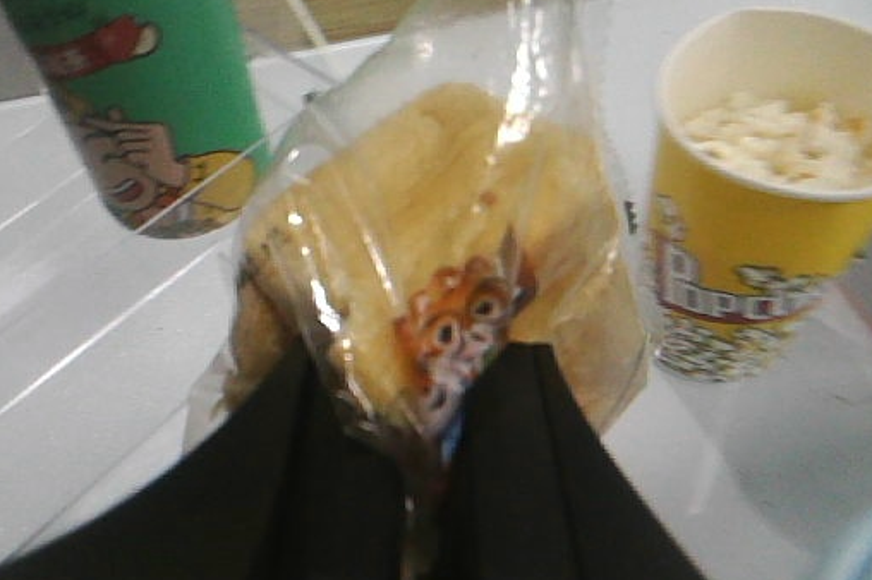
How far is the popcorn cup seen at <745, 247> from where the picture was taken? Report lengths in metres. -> 0.364 metres.
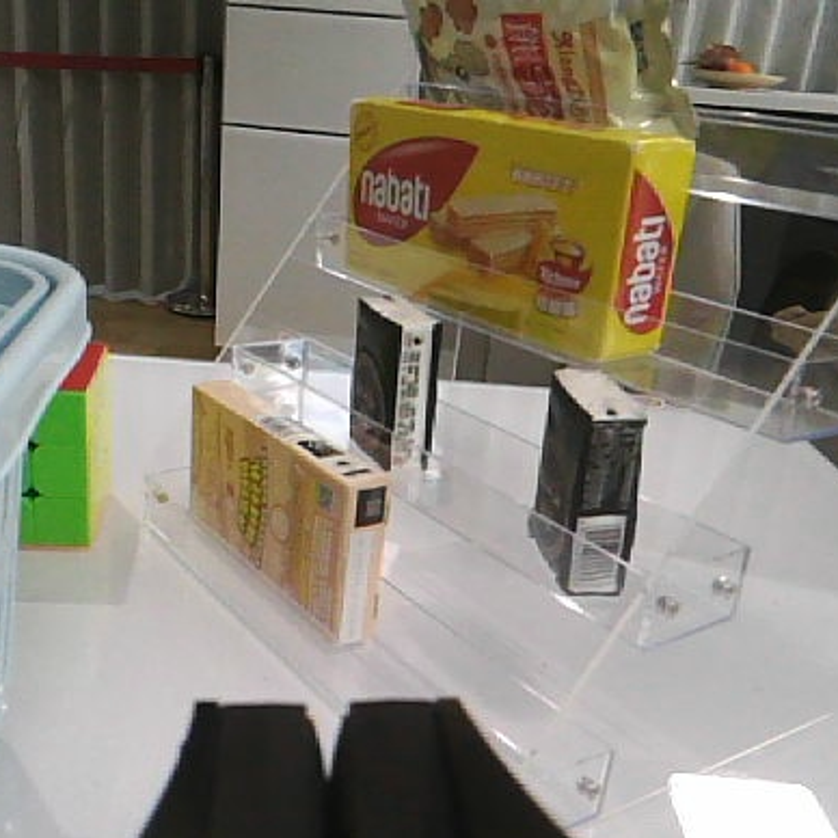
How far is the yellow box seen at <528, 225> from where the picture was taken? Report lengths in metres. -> 0.472 metres.
